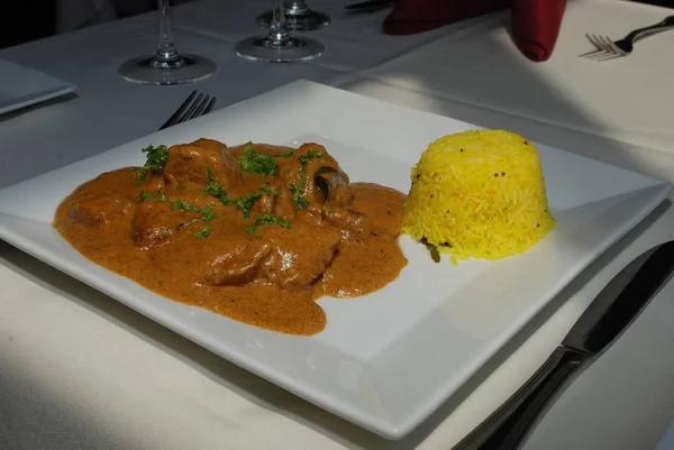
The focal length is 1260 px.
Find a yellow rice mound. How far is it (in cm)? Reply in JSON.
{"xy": [479, 195], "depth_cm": 67.5}
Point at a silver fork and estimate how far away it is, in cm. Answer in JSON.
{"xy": [191, 109], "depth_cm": 81.2}
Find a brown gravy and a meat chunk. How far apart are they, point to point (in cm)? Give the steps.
Brown gravy: pixel (239, 230), depth: about 62.4 cm
Meat chunk: pixel (202, 164), depth: about 64.4 cm
Difference across the image: about 3.9 cm
Depth difference = 64.4 - 62.4 = 2.0 cm
Straight-line distance = sqrt(difference across the image^2 + depth difference^2) = sqrt(3.9^2 + 2.0^2) = 4.4 cm
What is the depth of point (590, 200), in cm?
69.0
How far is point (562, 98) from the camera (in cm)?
88.0
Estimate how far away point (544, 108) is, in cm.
86.3
